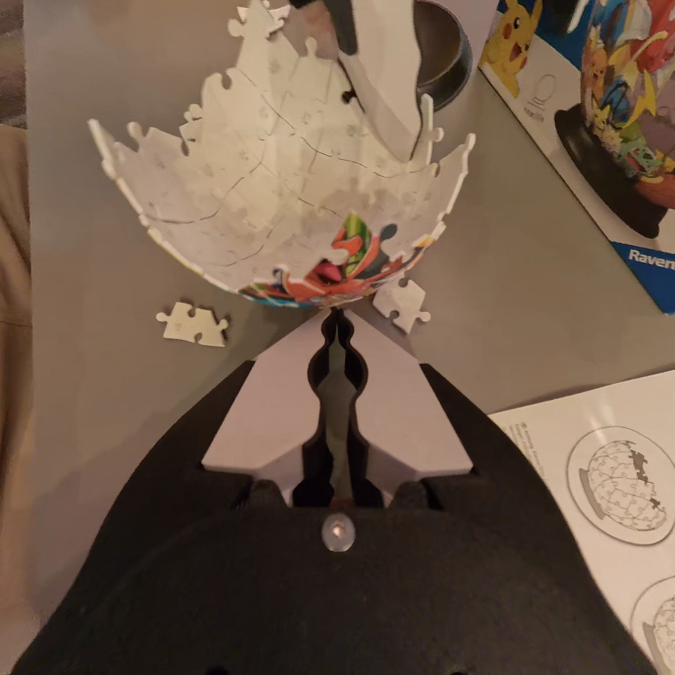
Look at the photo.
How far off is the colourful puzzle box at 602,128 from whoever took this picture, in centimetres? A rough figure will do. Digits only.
14
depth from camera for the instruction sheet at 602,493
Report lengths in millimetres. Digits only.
135
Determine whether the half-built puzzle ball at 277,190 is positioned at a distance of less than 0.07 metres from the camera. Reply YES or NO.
NO
